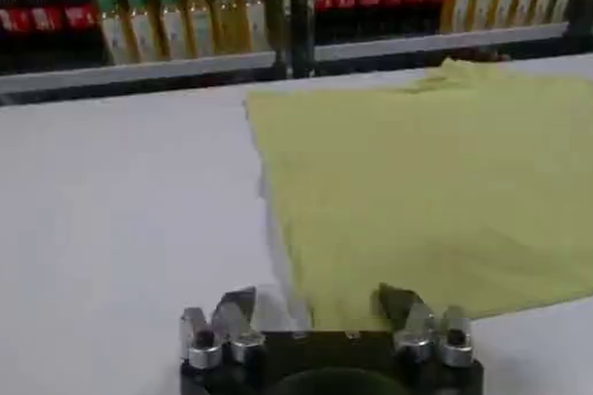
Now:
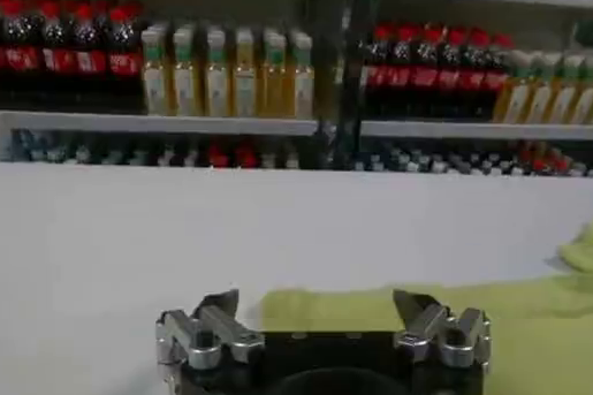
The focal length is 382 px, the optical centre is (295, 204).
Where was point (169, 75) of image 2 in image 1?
[126, 23]
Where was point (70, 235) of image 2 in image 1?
[69, 146]
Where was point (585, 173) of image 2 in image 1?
hidden
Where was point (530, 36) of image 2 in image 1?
out of view
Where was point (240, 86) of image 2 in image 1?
[196, 27]
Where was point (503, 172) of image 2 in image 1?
hidden
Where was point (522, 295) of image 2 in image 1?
[421, 140]
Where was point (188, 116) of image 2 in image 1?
[150, 62]
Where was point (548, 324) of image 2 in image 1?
[435, 152]
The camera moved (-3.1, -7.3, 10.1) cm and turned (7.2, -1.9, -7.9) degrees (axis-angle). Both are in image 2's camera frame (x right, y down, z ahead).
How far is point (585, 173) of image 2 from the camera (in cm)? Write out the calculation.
Match in image 1: hidden, so can't triangulate
Depth by eye ≈ 126.8 cm
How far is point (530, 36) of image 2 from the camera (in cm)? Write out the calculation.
Match in image 1: out of view, so can't triangulate
Depth by eye ≈ 134.7 cm
